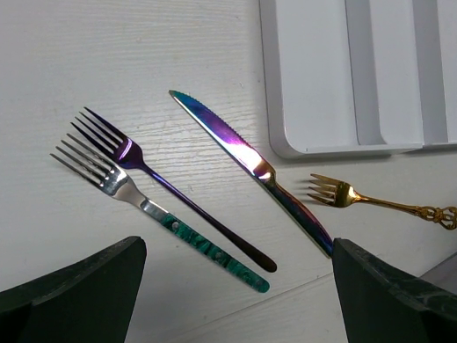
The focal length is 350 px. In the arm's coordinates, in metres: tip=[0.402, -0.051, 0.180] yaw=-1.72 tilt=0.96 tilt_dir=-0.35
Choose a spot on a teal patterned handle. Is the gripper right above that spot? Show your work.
Teal patterned handle: at (170, 222)
Spot straight below the gripper: (195, 234)
Gap right in the picture: about -0.022 m
Gap up in the picture: about 0.011 m
Picture right, in the arm's axes = (cos(yaw), sin(yaw)) = (cos(-1.72), sin(-1.72)) = (-0.149, -0.989)
Picture up, in the arm's axes = (-sin(yaw), cos(yaw)) = (0.989, -0.149)
Move = gap right * picture right + gap up * picture up = -0.022 * (-0.149, -0.989) + 0.011 * (0.989, -0.149) = (0.014, 0.020) m
New position = tip + move = (0.402, -0.051) + (0.014, 0.020) = (0.416, -0.031) m
Distance to move = sqrt(0.014^2 + 0.020^2) = 0.024 m
Lined up (within 0.02 m)? 0.024 >= 0.02, so no
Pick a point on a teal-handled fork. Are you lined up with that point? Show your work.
Teal-handled fork: at (98, 171)
Spot straight below the gripper: (195, 234)
Gap right in the picture: about -0.081 m
Gap up in the picture: about 0.054 m
Picture right, in the arm's axes = (cos(yaw), sin(yaw)) = (cos(-1.72), sin(-1.72)) = (-0.149, -0.989)
Picture up, in the arm's axes = (-sin(yaw), cos(yaw)) = (0.989, -0.149)
Move = gap right * picture right + gap up * picture up = -0.081 * (-0.149, -0.989) + 0.054 * (0.989, -0.149) = (0.065, 0.072) m
New position = tip + move = (0.402, -0.051) + (0.065, 0.072) = (0.467, 0.021) m
Distance to move = sqrt(0.065^2 + 0.072^2) = 0.097 m
Lined up (within 0.02 m)? 0.097 >= 0.02, so no
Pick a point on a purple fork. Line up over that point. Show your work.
Purple fork: at (126, 153)
Spot straight below the gripper: (195, 234)
Gap right in the picture: about -0.060 m
Gap up in the picture: about 0.069 m
Picture right, in the arm's axes = (cos(yaw), sin(yaw)) = (cos(-1.72), sin(-1.72)) = (-0.149, -0.989)
Picture up, in the arm's axes = (-sin(yaw), cos(yaw)) = (0.989, -0.149)
Move = gap right * picture right + gap up * picture up = -0.060 * (-0.149, -0.989) + 0.069 * (0.989, -0.149) = (0.077, 0.049) m
New position = tip + move = (0.402, -0.051) + (0.077, 0.049) = (0.479, -0.002) m
Distance to move = sqrt(0.077^2 + 0.049^2) = 0.091 m
Lined up before moving (within 0.02 m)? 0.091 >= 0.02, so no
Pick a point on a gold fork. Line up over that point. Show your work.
Gold fork: at (337, 193)
Spot straight below the gripper: (195, 234)
Gap right in the picture: about 0.137 m
Gap up in the picture: about 0.041 m
Picture right, in the arm's axes = (cos(yaw), sin(yaw)) = (cos(-1.72), sin(-1.72)) = (-0.149, -0.989)
Picture up, in the arm's axes = (-sin(yaw), cos(yaw)) = (0.989, -0.149)
Move = gap right * picture right + gap up * picture up = 0.137 * (-0.149, -0.989) + 0.041 * (0.989, -0.149) = (0.020, -0.142) m
New position = tip + move = (0.402, -0.051) + (0.020, -0.142) = (0.422, -0.193) m
Distance to move = sqrt(0.020^2 + (-0.142)^2) = 0.143 m
Lined up before moving (within 0.02 m)? 0.143 >= 0.02, so no
